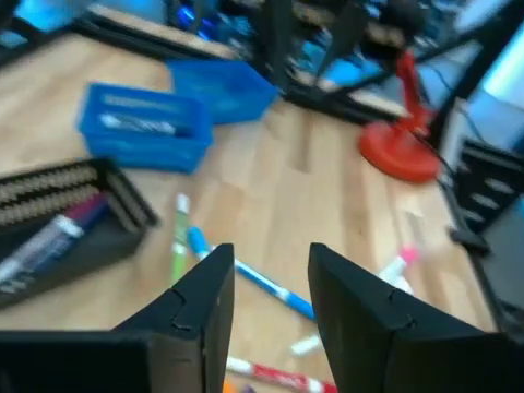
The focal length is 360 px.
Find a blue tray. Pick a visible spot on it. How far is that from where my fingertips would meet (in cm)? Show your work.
Where the fingertips would meet: pixel (274, 261), depth ≈ 11.0 cm
Blue tray: pixel (141, 149), depth ≈ 41.2 cm
Ahead = object depth − fingertip depth = 41.2 − 11.0 = 30.2 cm
Right of the fingertips ≈ -12.6 cm
Down from the fingertips ≈ -7.8 cm
Straight-line distance = √(ahead² + right² + down²) = √(30.2² + (-12.6)² + (-7.8)²) = 33.6 cm
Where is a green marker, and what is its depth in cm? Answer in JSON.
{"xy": [181, 200], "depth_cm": 41.1}
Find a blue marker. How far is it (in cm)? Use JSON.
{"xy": [286, 296], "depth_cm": 34.8}
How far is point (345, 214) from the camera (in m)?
0.480
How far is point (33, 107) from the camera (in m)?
0.480
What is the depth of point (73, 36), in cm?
66.7
